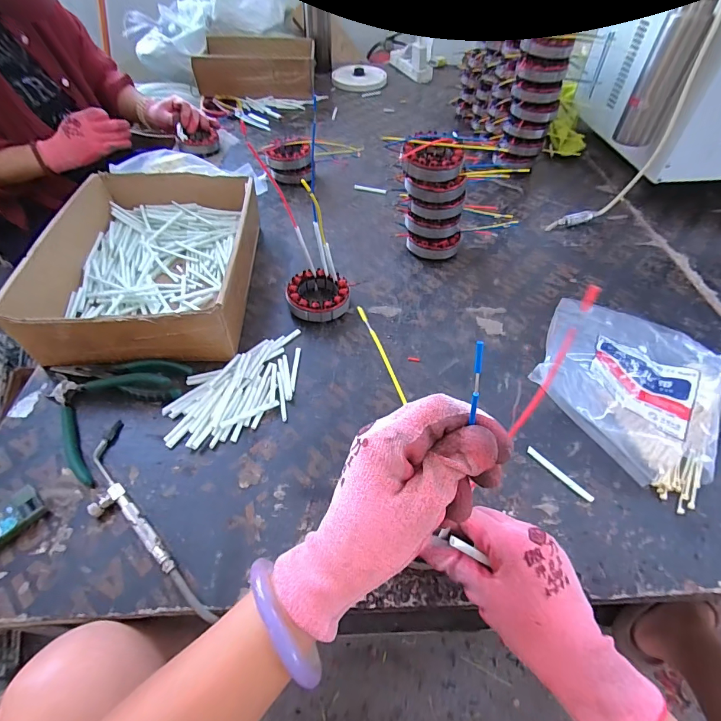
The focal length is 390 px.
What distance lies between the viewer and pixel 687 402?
0.440 meters

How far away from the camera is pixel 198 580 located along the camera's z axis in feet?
1.112

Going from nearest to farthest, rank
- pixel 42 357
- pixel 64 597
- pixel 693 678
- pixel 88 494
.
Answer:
1. pixel 64 597
2. pixel 88 494
3. pixel 42 357
4. pixel 693 678

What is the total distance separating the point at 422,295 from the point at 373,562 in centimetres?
44.1

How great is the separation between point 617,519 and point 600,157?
2.660 feet

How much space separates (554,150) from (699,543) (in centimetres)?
82.6

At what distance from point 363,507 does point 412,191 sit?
1.652 ft

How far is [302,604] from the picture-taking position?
0.655 ft

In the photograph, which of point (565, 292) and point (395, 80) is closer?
point (565, 292)

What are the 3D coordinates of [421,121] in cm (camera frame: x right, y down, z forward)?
(15.2, -59.9, 98.9)

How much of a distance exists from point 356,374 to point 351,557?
0.296 meters

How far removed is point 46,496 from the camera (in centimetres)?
37.5

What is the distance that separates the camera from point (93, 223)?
57.3 cm

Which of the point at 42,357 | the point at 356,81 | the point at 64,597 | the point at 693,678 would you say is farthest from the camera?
the point at 356,81

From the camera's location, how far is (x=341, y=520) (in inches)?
8.07

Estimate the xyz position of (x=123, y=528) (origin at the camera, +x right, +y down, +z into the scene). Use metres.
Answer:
(-0.219, 0.155, 0.365)

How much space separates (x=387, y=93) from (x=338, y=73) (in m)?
0.161

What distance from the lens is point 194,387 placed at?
0.453 metres

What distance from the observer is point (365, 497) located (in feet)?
0.653

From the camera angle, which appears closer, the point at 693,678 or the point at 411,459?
the point at 411,459

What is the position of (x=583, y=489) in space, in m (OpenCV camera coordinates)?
(0.224, 0.130, 0.396)

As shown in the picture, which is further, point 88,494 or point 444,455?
point 88,494

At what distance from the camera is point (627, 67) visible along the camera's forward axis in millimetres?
756
